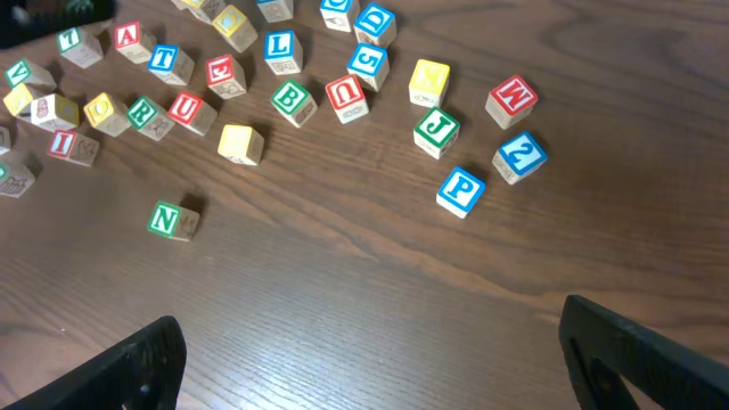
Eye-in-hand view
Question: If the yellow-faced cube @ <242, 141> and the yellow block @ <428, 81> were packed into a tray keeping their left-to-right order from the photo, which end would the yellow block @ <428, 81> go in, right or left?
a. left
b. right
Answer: b

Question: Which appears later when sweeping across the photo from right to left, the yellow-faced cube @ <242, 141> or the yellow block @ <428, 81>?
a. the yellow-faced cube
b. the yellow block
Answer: a

